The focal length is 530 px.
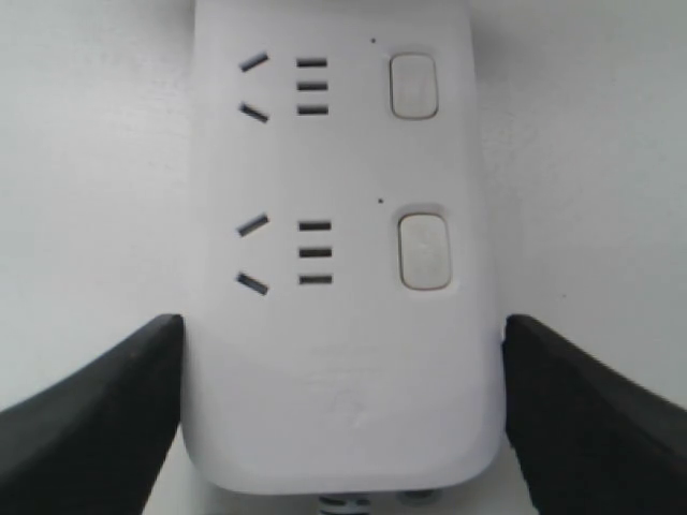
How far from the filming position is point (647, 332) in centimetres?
14.5

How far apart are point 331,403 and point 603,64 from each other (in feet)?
0.428

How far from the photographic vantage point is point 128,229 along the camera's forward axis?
0.147 meters

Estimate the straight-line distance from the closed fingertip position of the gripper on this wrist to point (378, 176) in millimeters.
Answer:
46

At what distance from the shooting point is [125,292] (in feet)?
0.469

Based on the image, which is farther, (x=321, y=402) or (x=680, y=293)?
(x=680, y=293)

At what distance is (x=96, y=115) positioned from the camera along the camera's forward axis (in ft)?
0.506

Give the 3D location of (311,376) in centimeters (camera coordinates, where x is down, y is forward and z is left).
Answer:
(3.0, 11.2, 0.6)

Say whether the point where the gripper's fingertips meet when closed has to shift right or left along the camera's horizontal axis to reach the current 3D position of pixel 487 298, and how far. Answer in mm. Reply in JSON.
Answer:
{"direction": "right", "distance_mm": 31}

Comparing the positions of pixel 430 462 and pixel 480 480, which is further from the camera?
pixel 480 480

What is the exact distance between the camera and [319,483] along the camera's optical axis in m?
0.110

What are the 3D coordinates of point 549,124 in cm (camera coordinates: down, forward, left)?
(-3.2, 15.8, -6.2)

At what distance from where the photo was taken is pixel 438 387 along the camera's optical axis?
0.112 meters

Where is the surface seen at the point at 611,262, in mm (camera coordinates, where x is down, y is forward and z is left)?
(8, 149, -75)

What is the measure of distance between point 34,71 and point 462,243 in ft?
0.435

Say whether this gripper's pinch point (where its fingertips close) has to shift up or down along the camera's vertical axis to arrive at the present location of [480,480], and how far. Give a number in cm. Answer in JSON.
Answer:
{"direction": "down", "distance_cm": 3.0}

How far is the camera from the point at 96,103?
15.5 centimetres

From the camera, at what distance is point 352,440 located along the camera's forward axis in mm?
111

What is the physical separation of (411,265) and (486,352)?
0.025m

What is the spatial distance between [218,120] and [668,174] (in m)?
0.128

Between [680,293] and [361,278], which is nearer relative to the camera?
[361,278]

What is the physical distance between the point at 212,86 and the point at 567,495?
0.112 m

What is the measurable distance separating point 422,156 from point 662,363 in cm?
8.7

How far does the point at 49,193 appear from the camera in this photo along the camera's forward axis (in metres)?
0.149

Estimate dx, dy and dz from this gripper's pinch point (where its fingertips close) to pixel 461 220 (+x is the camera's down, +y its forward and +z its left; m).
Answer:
(-0.035, 0.003, -0.026)
